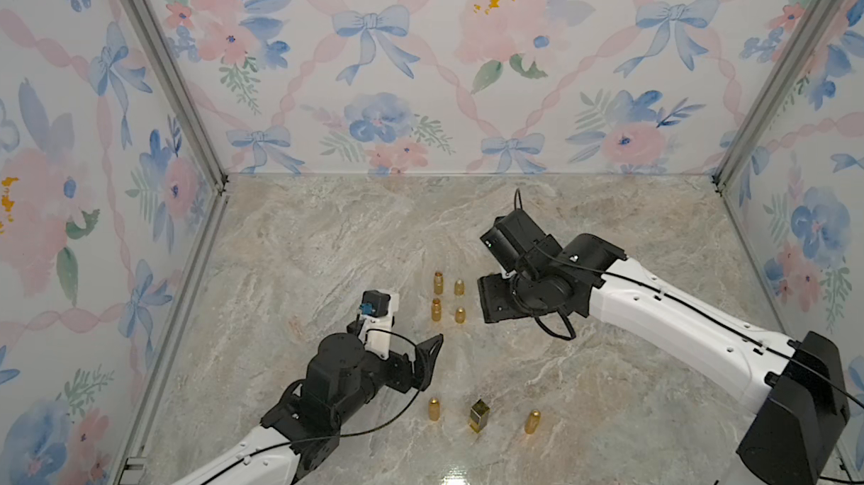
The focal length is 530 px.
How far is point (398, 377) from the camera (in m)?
0.73
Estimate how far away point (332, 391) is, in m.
0.63
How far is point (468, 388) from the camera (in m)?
0.92
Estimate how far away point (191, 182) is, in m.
1.17
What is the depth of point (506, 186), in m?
1.23
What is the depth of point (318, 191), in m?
1.21
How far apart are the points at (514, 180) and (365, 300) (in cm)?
61.6
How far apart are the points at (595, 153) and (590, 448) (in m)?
0.66
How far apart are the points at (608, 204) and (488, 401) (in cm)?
53.8
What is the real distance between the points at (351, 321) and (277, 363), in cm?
15.0
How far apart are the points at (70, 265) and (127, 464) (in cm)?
34.0
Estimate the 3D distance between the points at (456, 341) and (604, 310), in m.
0.46
